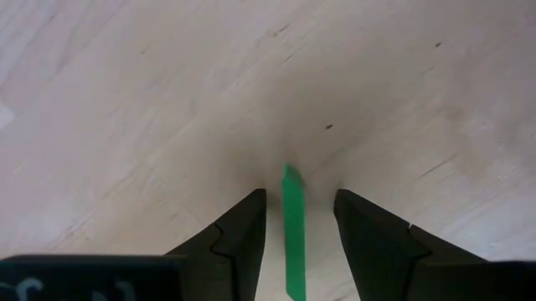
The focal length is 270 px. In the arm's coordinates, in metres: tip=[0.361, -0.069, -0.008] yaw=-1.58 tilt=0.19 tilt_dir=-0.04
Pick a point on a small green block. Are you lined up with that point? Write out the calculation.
Small green block: at (293, 236)
Spot straight below the gripper: (295, 200)
Error right in the picture ≈ -0.001 m
Error up in the picture ≈ -0.013 m
Picture right, in the arm's axes = (cos(yaw), sin(yaw)) = (cos(-1.58), sin(-1.58)) = (-0.009, -1.000)
Picture up, in the arm's axes = (-sin(yaw), cos(yaw)) = (1.000, -0.009)
Move = error right · picture right + error up · picture up = -0.001 · (-0.009, -1.000) + (-0.013) · (1.000, -0.009) = (-0.013, 0.001) m
New position = tip + move = (0.361, -0.069) + (-0.013, 0.001) = (0.348, -0.068) m
Length of the move = √((-0.013)² + 0.001²) = 0.013 m
Lined up (within 0.02 m)? 0.013 < 0.02, so yes
